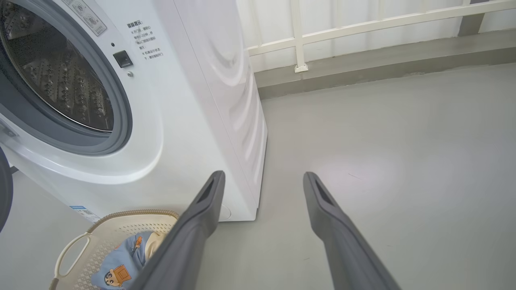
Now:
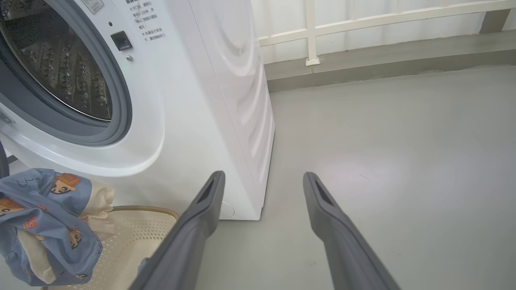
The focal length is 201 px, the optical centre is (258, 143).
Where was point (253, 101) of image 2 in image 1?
[245, 108]
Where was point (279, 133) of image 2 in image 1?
[271, 137]
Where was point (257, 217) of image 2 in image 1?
[252, 218]
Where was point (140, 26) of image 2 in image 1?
[140, 47]
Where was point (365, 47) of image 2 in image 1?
[351, 53]
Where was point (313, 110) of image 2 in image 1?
[304, 115]
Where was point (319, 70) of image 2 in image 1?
[308, 76]
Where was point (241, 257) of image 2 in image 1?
[238, 256]
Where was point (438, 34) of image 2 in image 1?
[419, 38]
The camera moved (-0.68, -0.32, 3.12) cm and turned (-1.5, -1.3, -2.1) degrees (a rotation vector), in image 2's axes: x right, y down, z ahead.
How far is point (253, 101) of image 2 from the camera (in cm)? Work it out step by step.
In image 1: (245, 108)
Lens distortion: small
With the camera's turn undone = (245, 108) rotated by (1.5, 1.3, 2.1) degrees = (251, 102)
Disparity in x = 251 - 253 = -2 px, too small to triangulate
Estimated depth ≈ 49.4 cm
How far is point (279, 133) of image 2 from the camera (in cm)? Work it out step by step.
In image 1: (271, 137)
Lens distortion: small
With the camera's turn undone = (271, 137) rotated by (1.5, 1.3, 2.1) degrees = (276, 132)
Disparity in x = 276 - 279 = -3 px, too small to triangulate
Estimated depth ≈ 77.1 cm
